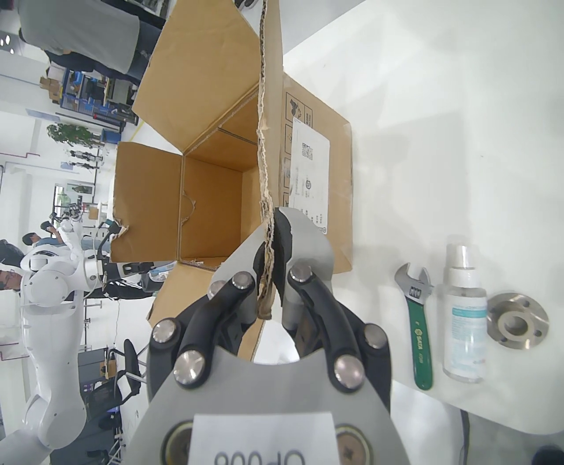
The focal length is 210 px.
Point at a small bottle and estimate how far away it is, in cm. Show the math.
Pixel: (465, 297)
Opposite edges: (445, 313), (486, 314)
Size in the image = sqrt((486 - 445)^2 + (314 - 313)^2) = 41 px
Physical size: about 3.7 cm
Distance from the camera = focal length * physical size / size in the image = 210 * 3.7 / 41 = 19.0 cm
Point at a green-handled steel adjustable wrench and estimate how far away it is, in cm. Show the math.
Pixel: (416, 289)
Opposite edges: (412, 277), (432, 379)
Size in the image = sqrt((432 - 412)^2 + (379 - 277)^2) = 104 px
Physical size: about 12.3 cm
Distance from the camera = focal length * physical size / size in the image = 210 * 12.3 / 104 = 24.8 cm
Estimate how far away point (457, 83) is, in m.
0.234
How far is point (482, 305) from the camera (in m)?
0.191
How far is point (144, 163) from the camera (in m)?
0.401
